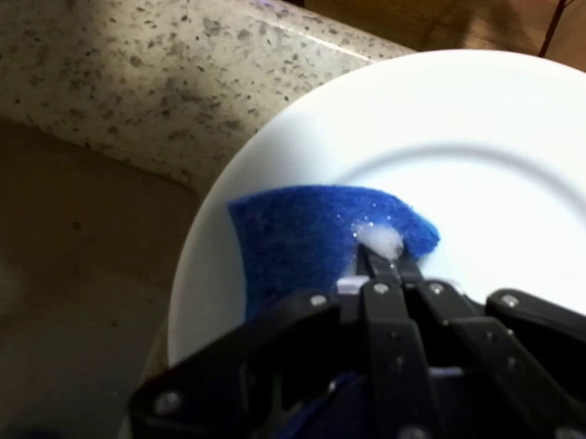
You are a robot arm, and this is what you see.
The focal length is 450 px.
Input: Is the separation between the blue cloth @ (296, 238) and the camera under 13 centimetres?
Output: no
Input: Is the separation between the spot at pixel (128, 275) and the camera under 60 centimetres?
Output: yes
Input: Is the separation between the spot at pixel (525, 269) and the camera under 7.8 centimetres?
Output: no
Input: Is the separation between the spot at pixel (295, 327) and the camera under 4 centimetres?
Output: no
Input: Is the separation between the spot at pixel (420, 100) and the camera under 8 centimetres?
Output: no
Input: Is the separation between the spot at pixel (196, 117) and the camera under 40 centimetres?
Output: yes
